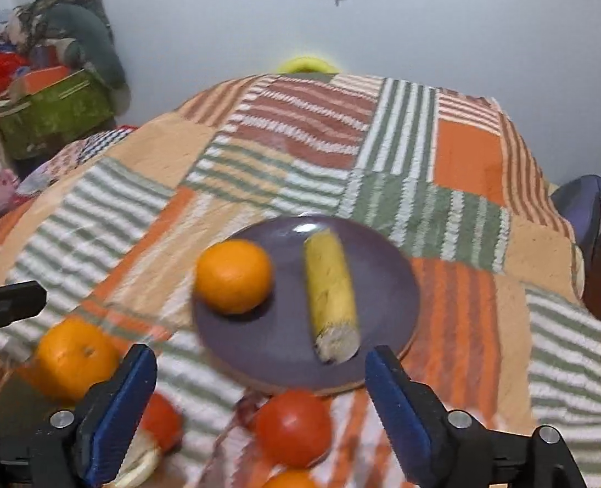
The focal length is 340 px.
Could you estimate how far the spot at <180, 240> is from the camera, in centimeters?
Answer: Close to 34.7 cm.
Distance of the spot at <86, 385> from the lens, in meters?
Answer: About 0.178 m.
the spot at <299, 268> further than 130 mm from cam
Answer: yes
